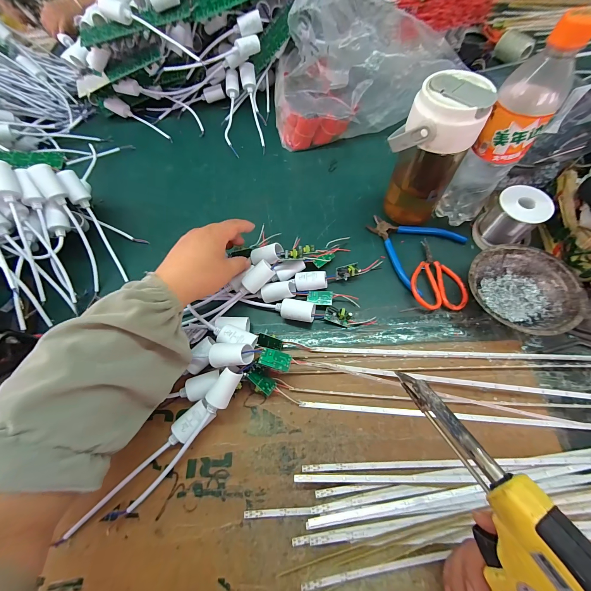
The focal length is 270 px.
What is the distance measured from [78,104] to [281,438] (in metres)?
0.847

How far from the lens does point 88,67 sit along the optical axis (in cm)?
53.5

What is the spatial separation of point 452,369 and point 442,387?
0.026 meters

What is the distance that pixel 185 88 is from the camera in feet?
1.931

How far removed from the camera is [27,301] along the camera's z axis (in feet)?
1.188

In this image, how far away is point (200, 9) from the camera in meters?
0.472

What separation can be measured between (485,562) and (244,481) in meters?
0.223

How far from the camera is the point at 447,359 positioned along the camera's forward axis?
338mm

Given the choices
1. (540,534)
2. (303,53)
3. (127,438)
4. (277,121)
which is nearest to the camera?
(540,534)

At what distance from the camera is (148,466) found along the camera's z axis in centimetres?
30.4

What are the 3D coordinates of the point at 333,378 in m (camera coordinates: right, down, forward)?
(0.048, 0.105, 0.338)

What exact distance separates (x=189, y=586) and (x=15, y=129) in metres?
0.832

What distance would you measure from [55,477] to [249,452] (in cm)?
17.2

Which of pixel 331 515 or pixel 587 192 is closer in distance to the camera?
pixel 331 515

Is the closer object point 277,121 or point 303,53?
point 303,53

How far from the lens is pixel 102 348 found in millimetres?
235

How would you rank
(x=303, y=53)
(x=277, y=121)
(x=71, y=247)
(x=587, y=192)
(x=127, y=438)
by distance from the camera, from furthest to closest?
(x=277, y=121)
(x=303, y=53)
(x=71, y=247)
(x=587, y=192)
(x=127, y=438)

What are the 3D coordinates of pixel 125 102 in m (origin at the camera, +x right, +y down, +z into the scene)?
(-0.384, -0.434, 0.599)

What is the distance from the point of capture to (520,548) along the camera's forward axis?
0.177 metres

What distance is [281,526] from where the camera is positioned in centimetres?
27.7

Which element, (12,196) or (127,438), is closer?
(127,438)

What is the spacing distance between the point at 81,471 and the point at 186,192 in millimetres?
442

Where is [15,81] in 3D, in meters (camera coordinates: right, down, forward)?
(-0.596, -0.456, 0.567)
